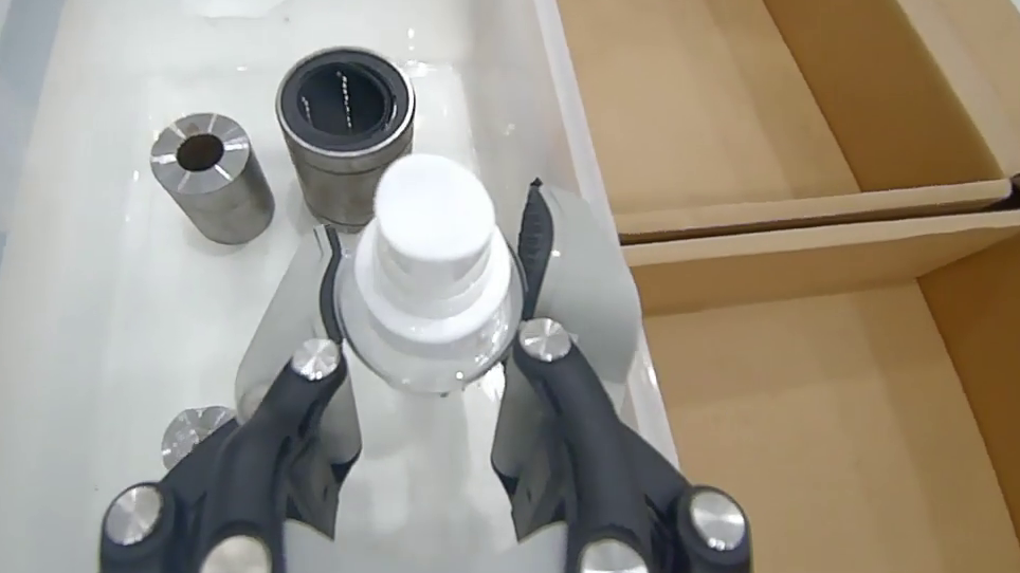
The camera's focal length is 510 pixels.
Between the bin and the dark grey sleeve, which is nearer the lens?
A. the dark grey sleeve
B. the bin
B. the bin
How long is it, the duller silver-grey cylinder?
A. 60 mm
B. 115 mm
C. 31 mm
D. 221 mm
A. 60 mm
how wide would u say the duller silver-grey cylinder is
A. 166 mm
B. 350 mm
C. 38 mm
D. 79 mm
C. 38 mm
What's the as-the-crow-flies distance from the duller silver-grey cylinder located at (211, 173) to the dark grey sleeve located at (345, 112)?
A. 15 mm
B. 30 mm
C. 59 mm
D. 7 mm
C. 59 mm
